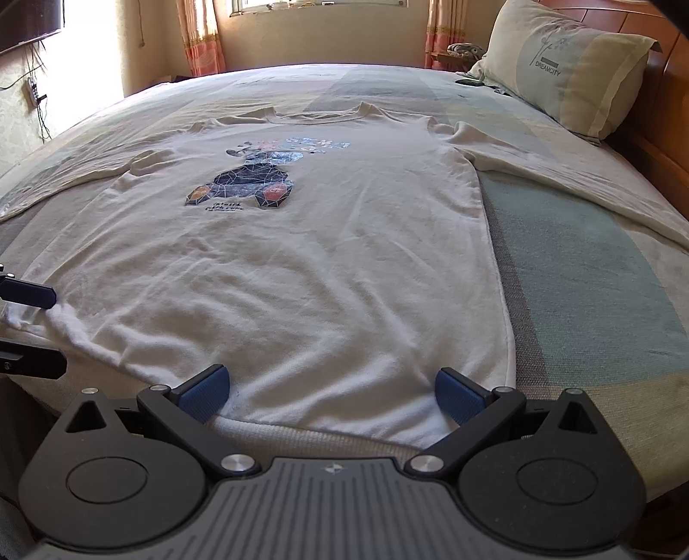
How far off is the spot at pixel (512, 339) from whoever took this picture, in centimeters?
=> 15 cm
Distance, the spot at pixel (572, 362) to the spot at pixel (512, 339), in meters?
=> 0.05 m
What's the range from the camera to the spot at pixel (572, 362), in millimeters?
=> 144 mm
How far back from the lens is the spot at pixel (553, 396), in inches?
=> 5 in
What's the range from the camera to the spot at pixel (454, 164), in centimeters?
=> 29 cm
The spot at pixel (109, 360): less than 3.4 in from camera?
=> no
